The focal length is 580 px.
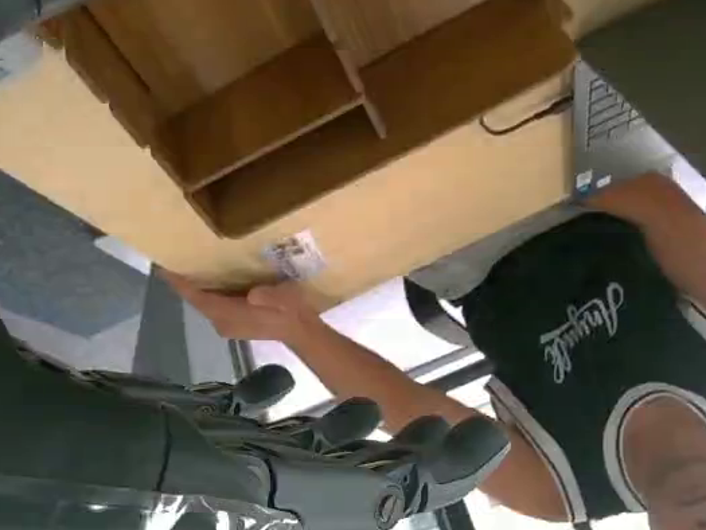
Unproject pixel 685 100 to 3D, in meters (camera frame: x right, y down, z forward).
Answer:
(0.204, -0.101, 0.356)

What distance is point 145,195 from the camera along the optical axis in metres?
0.45

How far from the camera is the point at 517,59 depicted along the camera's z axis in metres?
0.28

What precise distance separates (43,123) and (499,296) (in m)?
0.75

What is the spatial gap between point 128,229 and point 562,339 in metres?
0.66

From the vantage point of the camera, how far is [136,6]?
265 millimetres

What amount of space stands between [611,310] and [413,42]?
2.254 ft

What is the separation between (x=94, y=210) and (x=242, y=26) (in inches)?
9.04

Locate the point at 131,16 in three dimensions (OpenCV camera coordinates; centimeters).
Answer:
(-10.2, -11.4, 26.9)

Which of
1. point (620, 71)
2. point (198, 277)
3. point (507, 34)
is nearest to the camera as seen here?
point (507, 34)

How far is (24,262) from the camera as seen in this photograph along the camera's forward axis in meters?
1.68

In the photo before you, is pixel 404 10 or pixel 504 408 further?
pixel 504 408

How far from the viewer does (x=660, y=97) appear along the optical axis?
364mm

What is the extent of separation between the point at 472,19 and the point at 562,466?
72.1cm

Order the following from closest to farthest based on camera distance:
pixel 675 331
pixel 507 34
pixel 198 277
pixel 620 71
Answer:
pixel 507 34 < pixel 620 71 < pixel 198 277 < pixel 675 331

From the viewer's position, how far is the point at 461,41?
29.0cm

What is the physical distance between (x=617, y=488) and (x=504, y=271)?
366mm

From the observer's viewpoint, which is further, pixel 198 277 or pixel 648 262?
pixel 648 262

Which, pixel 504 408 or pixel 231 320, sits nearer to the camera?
pixel 231 320

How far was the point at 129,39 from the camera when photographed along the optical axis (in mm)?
276

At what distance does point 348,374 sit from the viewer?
0.65 metres

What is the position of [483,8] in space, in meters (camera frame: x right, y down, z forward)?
(0.065, -0.128, 0.293)

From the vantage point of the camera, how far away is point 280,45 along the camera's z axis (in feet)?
0.96
